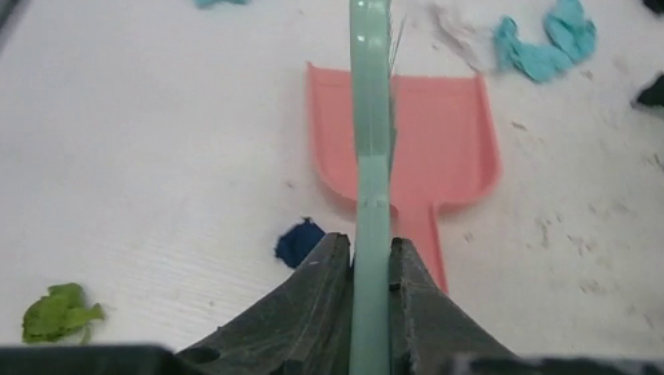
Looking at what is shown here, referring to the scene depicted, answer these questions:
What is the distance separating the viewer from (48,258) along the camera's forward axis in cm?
39.1

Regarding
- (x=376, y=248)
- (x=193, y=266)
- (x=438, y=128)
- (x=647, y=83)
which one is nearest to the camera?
(x=376, y=248)

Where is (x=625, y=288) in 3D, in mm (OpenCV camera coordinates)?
(225, 78, 420)

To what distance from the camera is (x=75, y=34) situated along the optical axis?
1.491 ft

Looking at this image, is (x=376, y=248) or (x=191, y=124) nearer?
(x=376, y=248)

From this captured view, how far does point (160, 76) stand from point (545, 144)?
1.009 ft

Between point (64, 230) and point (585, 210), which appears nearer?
point (64, 230)

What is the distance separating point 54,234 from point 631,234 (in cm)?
42.1

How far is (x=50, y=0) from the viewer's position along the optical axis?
0.463 metres

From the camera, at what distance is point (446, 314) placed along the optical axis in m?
0.090

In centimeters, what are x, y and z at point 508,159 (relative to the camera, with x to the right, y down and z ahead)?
(14.2, -2.3, 45.3)

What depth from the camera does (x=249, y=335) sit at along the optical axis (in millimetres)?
84

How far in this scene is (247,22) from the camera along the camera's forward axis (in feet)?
1.557

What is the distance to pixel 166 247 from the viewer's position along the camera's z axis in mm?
401

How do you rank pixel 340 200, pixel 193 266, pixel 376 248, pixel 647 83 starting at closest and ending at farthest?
1. pixel 376 248
2. pixel 193 266
3. pixel 340 200
4. pixel 647 83

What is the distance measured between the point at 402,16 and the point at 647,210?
10.27 inches

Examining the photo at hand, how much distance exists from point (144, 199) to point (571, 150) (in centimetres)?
33.2

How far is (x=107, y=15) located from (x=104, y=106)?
0.080m

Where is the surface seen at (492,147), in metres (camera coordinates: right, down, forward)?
(0.124, -0.031, 0.434)

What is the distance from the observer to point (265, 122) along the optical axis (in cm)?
44.3

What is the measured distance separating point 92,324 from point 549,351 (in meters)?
0.306

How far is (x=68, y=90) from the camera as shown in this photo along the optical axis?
43.7 centimetres

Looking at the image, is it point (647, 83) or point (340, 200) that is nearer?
point (340, 200)
